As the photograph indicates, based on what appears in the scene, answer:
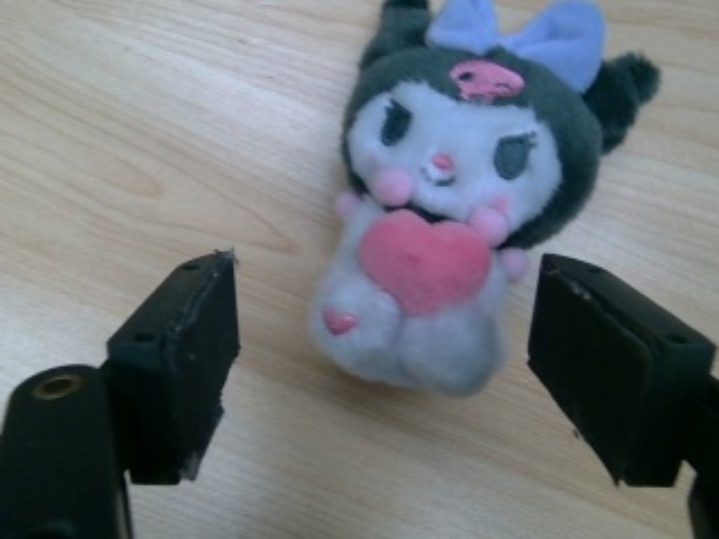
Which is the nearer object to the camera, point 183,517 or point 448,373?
point 448,373

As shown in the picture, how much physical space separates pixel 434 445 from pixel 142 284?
10.8 cm

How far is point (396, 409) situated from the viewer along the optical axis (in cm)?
15.9

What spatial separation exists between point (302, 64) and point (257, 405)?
0.118m

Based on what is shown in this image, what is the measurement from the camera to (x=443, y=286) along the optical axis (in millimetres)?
113

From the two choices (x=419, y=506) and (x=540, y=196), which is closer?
(x=540, y=196)

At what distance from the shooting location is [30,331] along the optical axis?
0.150m

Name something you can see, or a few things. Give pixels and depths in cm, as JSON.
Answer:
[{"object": "small plush toy", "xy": [443, 225], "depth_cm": 11.9}]

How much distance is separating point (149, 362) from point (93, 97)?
5.35 inches

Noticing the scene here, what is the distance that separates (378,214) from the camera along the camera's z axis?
124mm

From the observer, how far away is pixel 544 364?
0.315 ft

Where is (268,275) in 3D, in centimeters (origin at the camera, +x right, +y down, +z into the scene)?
(-3.0, 0.2, 16.0)

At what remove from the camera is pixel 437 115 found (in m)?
0.124

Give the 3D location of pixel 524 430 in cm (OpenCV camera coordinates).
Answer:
(5.4, 5.3, 16.2)

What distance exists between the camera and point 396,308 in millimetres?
114

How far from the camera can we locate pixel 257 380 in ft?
0.510

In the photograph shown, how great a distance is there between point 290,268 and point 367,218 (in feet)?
0.147

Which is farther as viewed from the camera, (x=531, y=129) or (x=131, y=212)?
(x=131, y=212)
